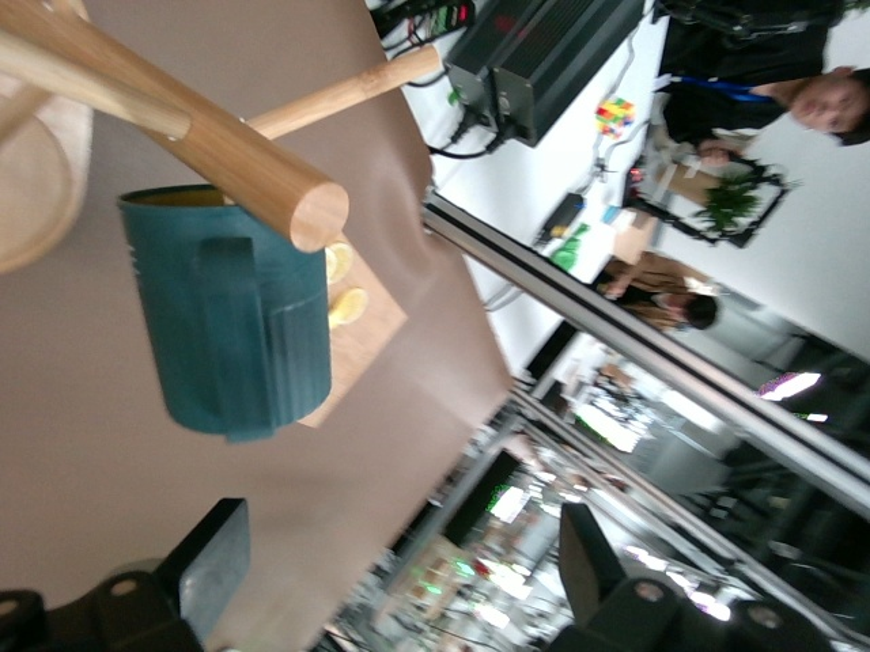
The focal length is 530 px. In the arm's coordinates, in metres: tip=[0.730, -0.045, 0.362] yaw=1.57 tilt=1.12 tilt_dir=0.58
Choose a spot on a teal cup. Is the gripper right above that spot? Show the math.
Teal cup: at (234, 298)
Where the gripper would land: (242, 382)
Offset right in the picture ≈ 0.014 m
Offset up in the picture ≈ 0.031 m
Picture right, in the arm's axes = (cos(yaw), sin(yaw)) = (cos(1.57), sin(1.57)) = (0.001, 1.000)
Picture up, in the arm's axes = (-sin(yaw), cos(yaw)) = (-1.000, 0.001)
Move = offset right × picture right + offset up × picture up = 0.014 × (0.001, 1.000) + 0.031 × (-1.000, 0.001) = (-0.031, 0.014) m
Goal = tip + move = (0.730, -0.045) + (-0.031, 0.014) = (0.699, -0.031) m
Length of the move = √((-0.031)² + 0.014²) = 0.034 m
Lined up (within 0.02 m)? 0.034 ≥ 0.02, so no
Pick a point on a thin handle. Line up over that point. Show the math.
Thin handle: at (388, 75)
Where the gripper would land: (242, 382)
Offset right in the picture ≈ 0.108 m
Offset up in the picture ≈ 0.067 m
Picture right, in the arm's axes = (cos(yaw), sin(yaw)) = (cos(1.57), sin(1.57)) = (0.001, 1.000)
Picture up, in the arm's axes = (-sin(yaw), cos(yaw)) = (-1.000, 0.001)
Move = offset right × picture right + offset up × picture up = 0.108 × (0.001, 1.000) + 0.067 × (-1.000, 0.001) = (-0.067, 0.108) m
Goal = tip + move = (0.730, -0.045) + (-0.067, 0.108) = (0.663, 0.063) m
Length of the move = √((-0.067)² + 0.108²) = 0.127 m
Lined up already (within 0.02 m)? 0.127 ≥ 0.02, so no
